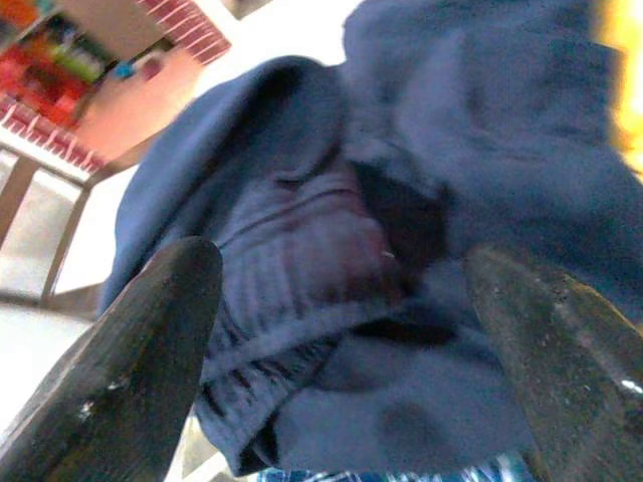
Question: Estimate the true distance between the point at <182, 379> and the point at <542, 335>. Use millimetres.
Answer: 66mm.

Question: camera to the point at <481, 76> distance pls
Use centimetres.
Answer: 15.7cm.

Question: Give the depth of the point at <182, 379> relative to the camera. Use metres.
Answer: 0.077m.

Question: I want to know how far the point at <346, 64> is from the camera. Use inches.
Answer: 7.4in.

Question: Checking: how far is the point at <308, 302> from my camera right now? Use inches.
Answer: 5.5in.

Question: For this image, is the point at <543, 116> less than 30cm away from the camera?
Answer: Yes.

